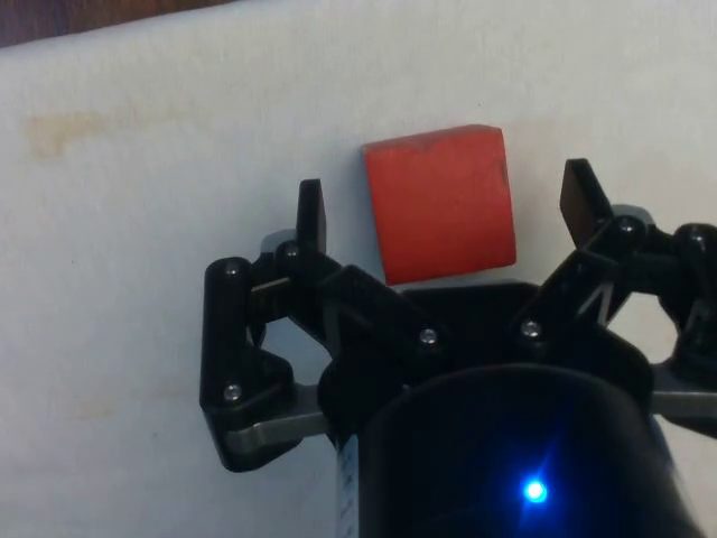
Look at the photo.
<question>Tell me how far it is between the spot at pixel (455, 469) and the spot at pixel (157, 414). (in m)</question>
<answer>0.235 meters or so.</answer>
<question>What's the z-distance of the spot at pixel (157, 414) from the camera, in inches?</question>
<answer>Its depth is about 12.4 inches.</answer>
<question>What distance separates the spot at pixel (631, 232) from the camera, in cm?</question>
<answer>Depth: 17.0 centimeters.</answer>
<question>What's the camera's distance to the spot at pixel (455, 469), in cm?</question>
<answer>Estimated at 10.8 centimeters.</answer>
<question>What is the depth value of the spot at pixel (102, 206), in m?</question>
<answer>It's about 0.288 meters away.</answer>
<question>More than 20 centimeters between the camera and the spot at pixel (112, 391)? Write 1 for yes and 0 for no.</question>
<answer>1</answer>
